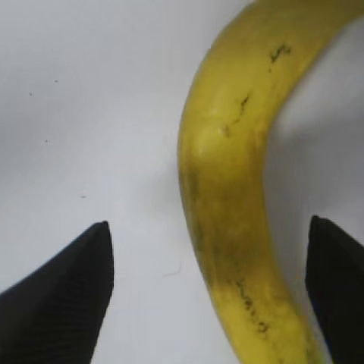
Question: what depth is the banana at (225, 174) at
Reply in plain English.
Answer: About 0.131 meters.

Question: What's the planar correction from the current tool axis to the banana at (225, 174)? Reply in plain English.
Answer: That's 0.006 meters to the right and 0.017 meters up.

